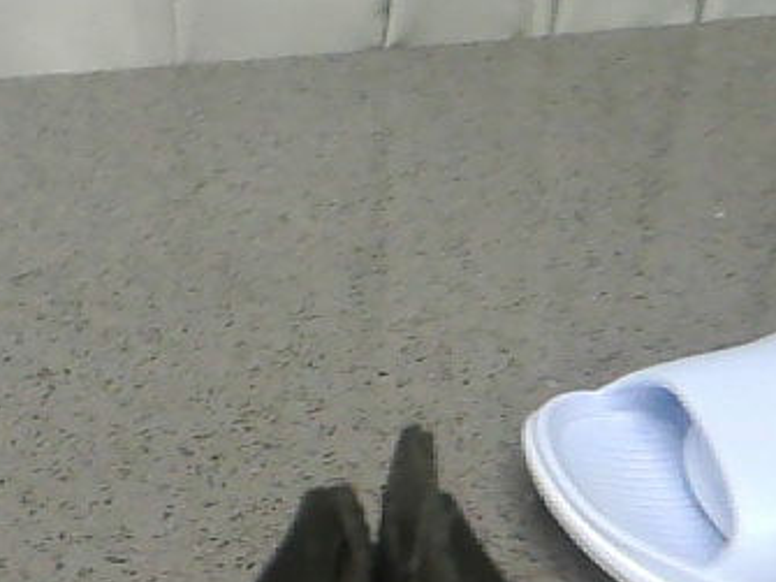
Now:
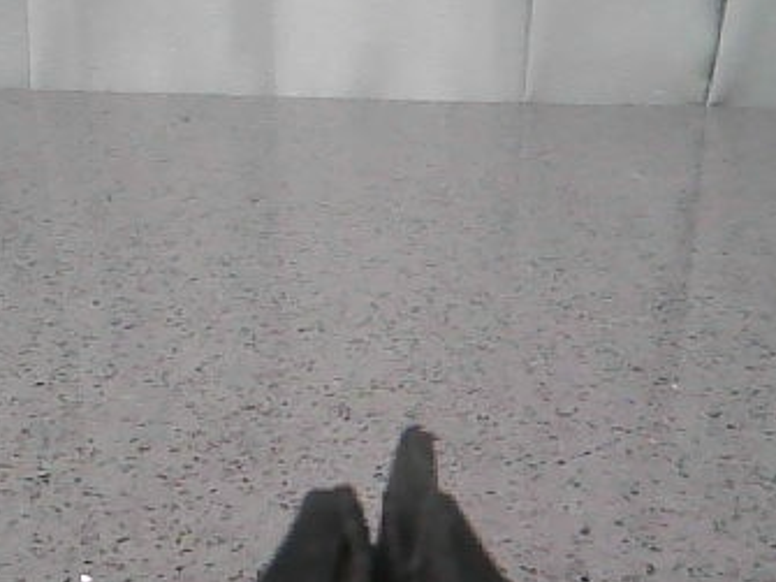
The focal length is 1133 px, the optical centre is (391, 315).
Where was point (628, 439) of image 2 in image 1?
out of view
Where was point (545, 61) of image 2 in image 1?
[196, 19]
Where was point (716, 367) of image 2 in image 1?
out of view
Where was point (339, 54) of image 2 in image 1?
out of view
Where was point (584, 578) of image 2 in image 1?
out of view
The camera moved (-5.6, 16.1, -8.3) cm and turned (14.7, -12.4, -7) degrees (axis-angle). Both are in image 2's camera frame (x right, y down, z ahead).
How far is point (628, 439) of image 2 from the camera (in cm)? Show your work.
In image 1: out of view, so can't triangulate
Estimated depth ≈ 32.7 cm
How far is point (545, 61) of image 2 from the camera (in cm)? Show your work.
In image 1: (196, 19)
Lens distortion: small
Corrected for the turn = (196, 19) rotated by (-14.7, 12.4, 7) degrees = (465, 312)
Disparity in y = 312 - 61 = 251 px
Pixels from centre = 312 - 315 = -3 px
Depth = (focal length × move down - pixels from centre × move ahead) / disparity = (1133 × 16.1 - (-3) × (-8.3)) / 251 = (18241.3 - 24.9) / 251 = 18216.4 / 251 = 72.6 cm
